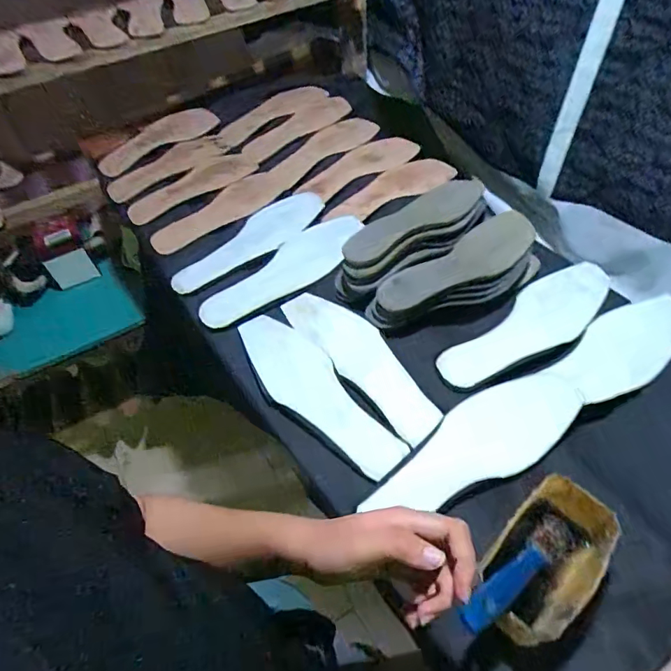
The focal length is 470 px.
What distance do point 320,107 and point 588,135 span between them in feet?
1.604

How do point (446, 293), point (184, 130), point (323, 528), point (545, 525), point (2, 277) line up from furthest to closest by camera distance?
point (2, 277), point (184, 130), point (446, 293), point (545, 525), point (323, 528)

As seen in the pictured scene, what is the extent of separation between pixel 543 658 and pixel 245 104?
1223mm

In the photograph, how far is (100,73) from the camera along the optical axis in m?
0.810

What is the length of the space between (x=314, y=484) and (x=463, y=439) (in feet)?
0.548

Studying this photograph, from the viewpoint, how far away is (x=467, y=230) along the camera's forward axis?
0.650 meters

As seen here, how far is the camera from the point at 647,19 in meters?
0.611

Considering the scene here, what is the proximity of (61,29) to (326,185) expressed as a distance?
0.560 metres

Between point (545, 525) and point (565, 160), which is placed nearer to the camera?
point (545, 525)

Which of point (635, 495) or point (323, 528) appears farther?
point (635, 495)

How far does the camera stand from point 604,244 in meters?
0.810

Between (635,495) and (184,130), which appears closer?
(635,495)

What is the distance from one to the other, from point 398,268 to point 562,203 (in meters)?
0.433

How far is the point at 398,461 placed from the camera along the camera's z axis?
490 mm

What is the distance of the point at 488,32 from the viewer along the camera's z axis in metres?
0.753

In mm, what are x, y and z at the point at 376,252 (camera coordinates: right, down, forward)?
(52, -105, 591)

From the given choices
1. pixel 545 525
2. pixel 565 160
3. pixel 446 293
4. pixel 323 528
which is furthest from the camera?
pixel 565 160

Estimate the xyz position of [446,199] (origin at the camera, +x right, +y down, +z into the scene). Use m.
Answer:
(0.157, -0.192, 0.659)

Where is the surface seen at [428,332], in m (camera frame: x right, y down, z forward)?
(0.117, -0.004, 0.589)

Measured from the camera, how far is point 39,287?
3.561 ft

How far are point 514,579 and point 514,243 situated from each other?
413 millimetres

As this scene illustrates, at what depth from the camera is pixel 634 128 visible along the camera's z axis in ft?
2.266

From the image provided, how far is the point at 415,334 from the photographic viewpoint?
58.7cm
